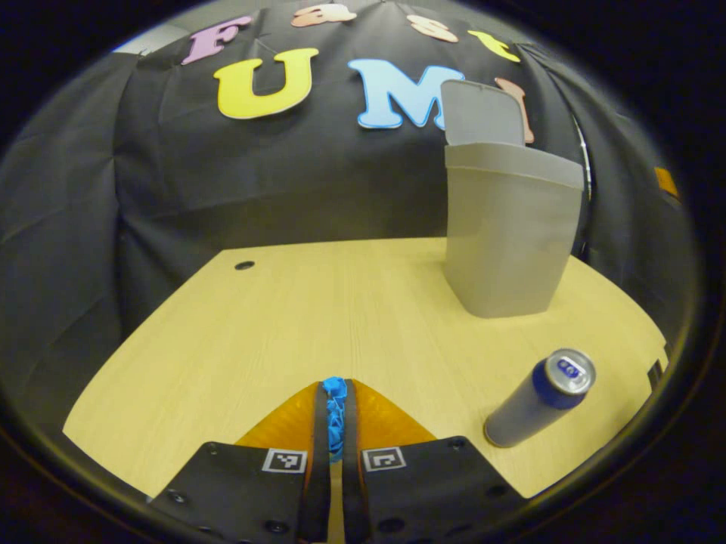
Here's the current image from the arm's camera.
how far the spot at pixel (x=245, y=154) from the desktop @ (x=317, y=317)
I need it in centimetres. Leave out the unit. 61.0
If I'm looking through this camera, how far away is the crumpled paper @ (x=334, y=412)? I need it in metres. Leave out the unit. 0.094
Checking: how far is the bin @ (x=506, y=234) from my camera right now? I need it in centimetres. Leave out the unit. 30.4
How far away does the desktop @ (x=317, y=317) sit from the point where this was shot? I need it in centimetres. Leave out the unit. 37.6
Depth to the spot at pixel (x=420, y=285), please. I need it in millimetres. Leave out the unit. 465
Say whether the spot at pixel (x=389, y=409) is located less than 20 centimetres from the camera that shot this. Yes.
